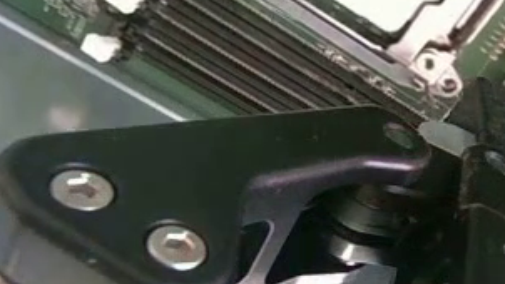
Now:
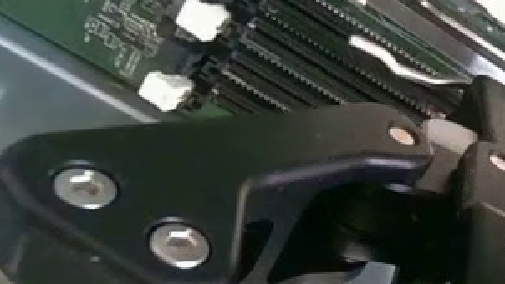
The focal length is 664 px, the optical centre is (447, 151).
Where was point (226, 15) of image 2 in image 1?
out of view
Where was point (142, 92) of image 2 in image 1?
[83, 48]
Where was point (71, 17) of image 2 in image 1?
out of view
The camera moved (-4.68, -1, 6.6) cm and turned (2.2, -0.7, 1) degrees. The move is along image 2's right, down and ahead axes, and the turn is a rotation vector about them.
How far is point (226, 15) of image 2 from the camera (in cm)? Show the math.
In image 1: out of view, so can't triangulate
Estimated depth ≈ 14.9 cm
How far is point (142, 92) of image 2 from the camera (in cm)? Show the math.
In image 1: (83, 48)
Lens distortion: small
Corrected for the turn = (83, 48) rotated by (-2.2, 0.7, -1) degrees = (94, 81)
Disparity in x = 94 - 142 = -48 px
Pixels from centre = 94 - 447 = -353 px
Depth = (focal length × move right - pixels from centre × move ahead) / disparity = (664 × (-4.68) - (-353) × 6.6) / (-48) = (-3107.52 - (-2329.8)) / (-48) = -777.72 / (-48) = 16.2 cm
